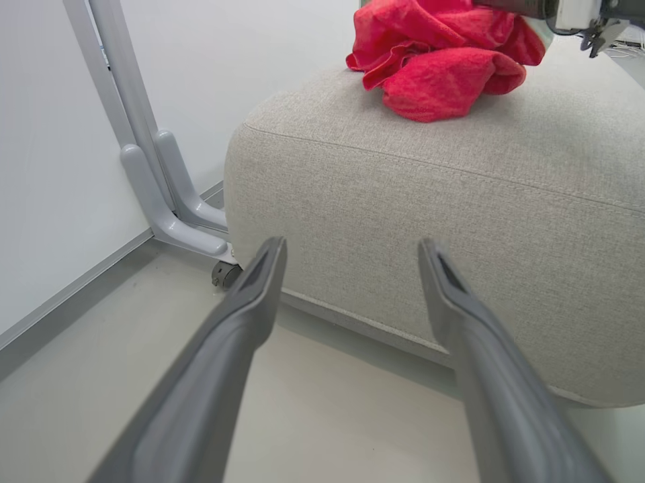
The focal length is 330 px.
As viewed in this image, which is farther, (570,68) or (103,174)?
(103,174)

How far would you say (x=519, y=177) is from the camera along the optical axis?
0.872ft

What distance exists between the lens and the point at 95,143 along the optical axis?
488 millimetres

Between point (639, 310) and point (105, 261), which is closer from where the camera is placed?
point (639, 310)

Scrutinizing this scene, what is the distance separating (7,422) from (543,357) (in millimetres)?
643

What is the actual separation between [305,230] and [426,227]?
130 millimetres

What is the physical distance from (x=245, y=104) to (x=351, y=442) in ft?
2.224

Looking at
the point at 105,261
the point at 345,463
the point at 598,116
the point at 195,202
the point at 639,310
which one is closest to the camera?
the point at 639,310

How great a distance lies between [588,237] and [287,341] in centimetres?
40.3

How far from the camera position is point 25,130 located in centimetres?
40.5

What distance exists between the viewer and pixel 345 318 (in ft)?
1.388

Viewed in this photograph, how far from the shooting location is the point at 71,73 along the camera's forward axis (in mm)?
431

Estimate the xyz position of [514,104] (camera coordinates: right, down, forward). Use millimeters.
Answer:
(195, -139, 317)

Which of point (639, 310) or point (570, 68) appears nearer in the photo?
point (639, 310)

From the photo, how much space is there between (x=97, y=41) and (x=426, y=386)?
2.140ft

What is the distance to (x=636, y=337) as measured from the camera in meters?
0.255

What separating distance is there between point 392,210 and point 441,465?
0.990 ft

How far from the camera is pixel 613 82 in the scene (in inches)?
14.80

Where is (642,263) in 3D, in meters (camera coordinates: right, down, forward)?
(0.250, 0.018, 0.236)

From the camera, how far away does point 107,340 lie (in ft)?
1.715

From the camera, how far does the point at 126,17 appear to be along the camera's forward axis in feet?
1.527

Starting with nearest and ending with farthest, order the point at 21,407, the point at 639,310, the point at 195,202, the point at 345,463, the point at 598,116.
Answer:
the point at 639,310, the point at 598,116, the point at 345,463, the point at 21,407, the point at 195,202

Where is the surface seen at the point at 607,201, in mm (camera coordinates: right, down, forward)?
(226, -32, 243)
